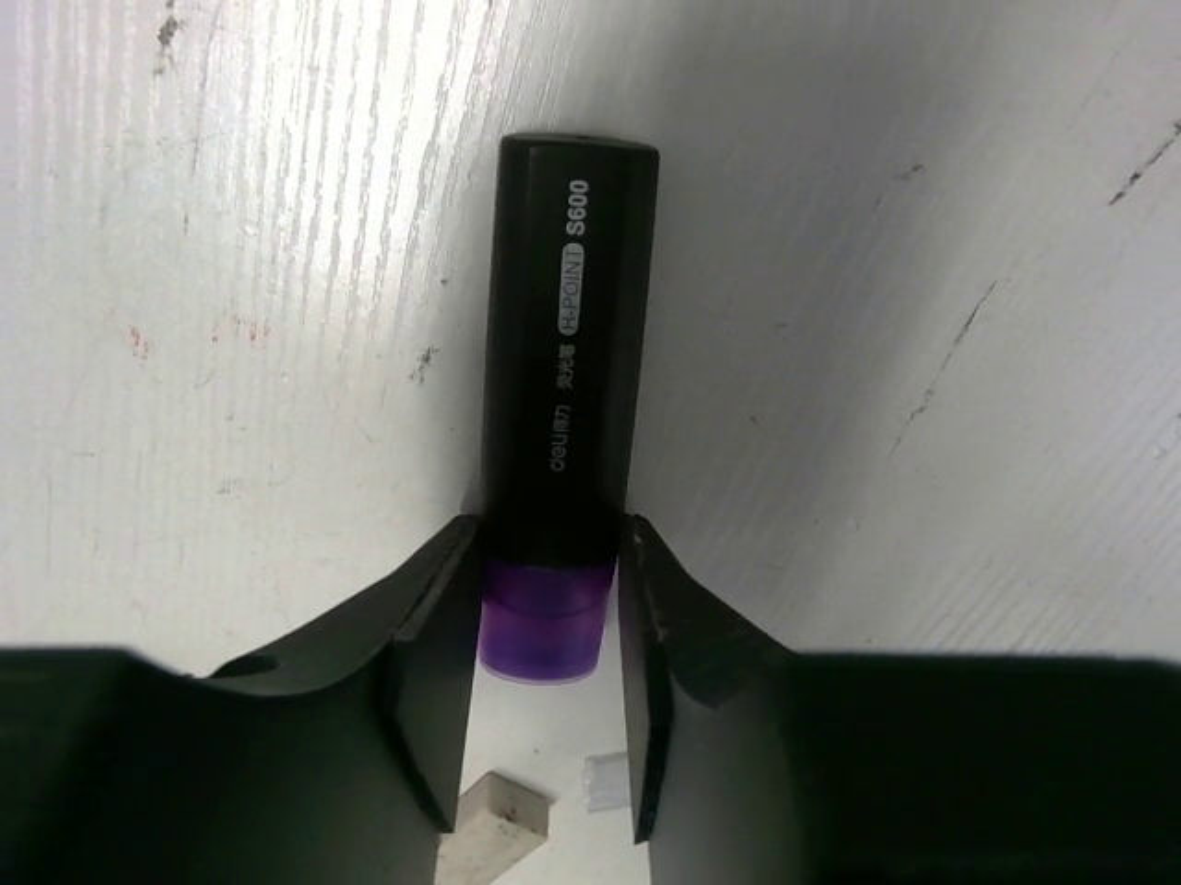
Can you tell whether the purple cap is broader than 1 centimetre?
Yes
How wide do my fingers need to spread to hold the purple-capped highlighter (cm)? Leave out the unit.
2.6
Of the purple cap and the purple-capped highlighter, which has the smaller depth?
purple-capped highlighter
